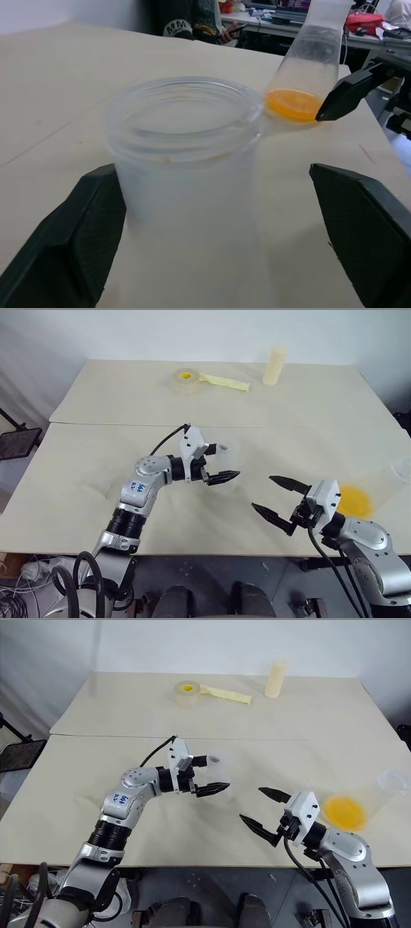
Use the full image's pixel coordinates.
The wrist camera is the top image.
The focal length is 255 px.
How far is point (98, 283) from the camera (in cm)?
6.7
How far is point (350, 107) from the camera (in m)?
0.215
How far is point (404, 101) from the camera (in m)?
0.220
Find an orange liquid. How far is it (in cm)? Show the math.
Position in the image: (295, 104)
Edges: (288, 119), (297, 90)
Apparent span = √((297 - 288)² + (119 - 90)²) = 30 px
True span ≈ 4.0 cm
Depth = focal length × true span / apparent span = 255 × 4.0 / 30 = 34.0 cm
